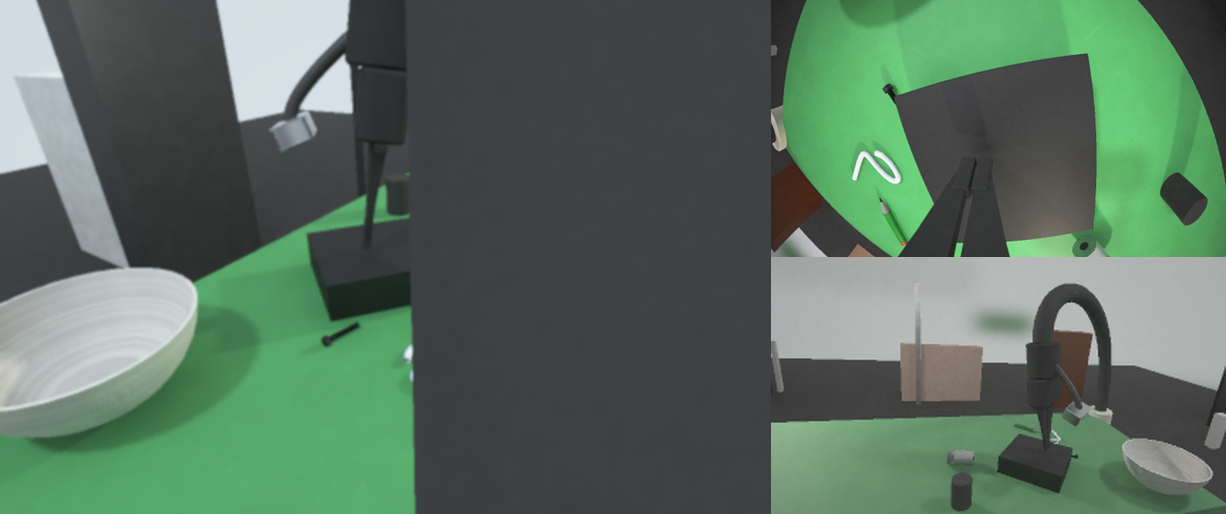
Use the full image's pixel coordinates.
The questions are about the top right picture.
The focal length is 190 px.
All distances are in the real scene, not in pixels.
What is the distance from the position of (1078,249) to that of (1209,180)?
0.769 feet

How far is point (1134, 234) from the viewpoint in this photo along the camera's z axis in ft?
0.64

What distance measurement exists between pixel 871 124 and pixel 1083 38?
0.740 ft

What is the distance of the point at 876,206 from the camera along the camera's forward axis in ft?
0.74

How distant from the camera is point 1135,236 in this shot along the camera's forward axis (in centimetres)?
19.7

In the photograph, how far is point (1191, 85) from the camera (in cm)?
12.9

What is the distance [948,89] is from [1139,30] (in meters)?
0.17

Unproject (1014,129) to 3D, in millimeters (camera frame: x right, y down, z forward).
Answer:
(10, 1, 122)

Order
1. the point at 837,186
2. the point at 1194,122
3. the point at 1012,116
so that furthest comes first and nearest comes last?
the point at 837,186, the point at 1194,122, the point at 1012,116

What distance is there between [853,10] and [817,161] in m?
0.24

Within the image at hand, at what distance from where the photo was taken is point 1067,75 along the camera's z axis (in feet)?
0.35

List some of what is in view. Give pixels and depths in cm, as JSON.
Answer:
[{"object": "cylinder", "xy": [1183, 198], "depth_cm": 12.7}, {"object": "box", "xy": [1020, 138], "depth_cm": 12.3}, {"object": "marker", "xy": [893, 224], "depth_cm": 21.8}, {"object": "battery", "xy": [1091, 254], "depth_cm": 17.0}, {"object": "bolt", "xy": [890, 91], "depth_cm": 16.2}]

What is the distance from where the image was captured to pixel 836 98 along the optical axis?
179 mm

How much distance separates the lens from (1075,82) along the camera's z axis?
108 millimetres

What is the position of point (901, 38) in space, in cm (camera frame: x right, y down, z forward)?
(-9.1, -8.3, 15.1)

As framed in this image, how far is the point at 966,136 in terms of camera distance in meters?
0.13

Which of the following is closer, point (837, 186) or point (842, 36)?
point (842, 36)

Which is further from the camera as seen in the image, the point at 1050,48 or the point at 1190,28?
the point at 1190,28
